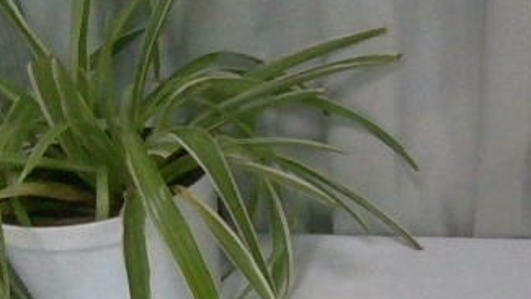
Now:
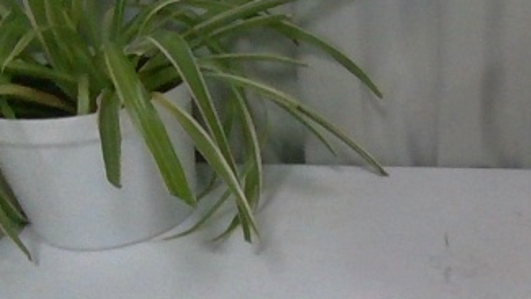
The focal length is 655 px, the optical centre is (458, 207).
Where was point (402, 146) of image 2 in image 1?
[437, 216]
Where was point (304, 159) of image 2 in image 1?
[332, 228]
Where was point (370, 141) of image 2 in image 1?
[402, 211]
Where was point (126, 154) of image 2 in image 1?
[149, 256]
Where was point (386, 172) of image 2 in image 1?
[420, 245]
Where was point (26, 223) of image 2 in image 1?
out of view
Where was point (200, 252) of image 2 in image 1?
out of view
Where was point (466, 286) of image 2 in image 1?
out of view
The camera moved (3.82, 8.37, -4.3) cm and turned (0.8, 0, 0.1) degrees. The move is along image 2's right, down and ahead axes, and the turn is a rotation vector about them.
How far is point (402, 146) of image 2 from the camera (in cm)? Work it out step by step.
Same point in image 1: (437, 216)
Lens distortion: small
With the camera's turn undone = (437, 216) rotated by (-0.8, 0, -0.1) degrees = (437, 225)
Disparity in y = 225 - 146 = 79 px
Pixels from centre = 225 - 207 = 18 px
Depth = (focal length × move down - pixels from centre × move ahead) / disparity = (655 × 8.37 - 18 × (-4.3)) / 79 = (5482.35 - (-77.4)) / 79 = 5559.75 / 79 = 70.4 cm
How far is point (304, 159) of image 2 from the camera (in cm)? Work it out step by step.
Same point in image 1: (332, 228)
Lens distortion: small
With the camera's turn undone = (332, 228) rotated by (-0.8, 0, -0.1) degrees = (332, 237)
Disparity in y = 237 - 159 = 78 px
Pixels from centre = 237 - 207 = 30 px
Depth = (focal length × move down - pixels from centre × move ahead) / disparity = (655 × 8.37 - 30 × (-4.3)) / 78 = (5482.35 - (-129)) / 78 = 5611.35 / 78 = 71.9 cm
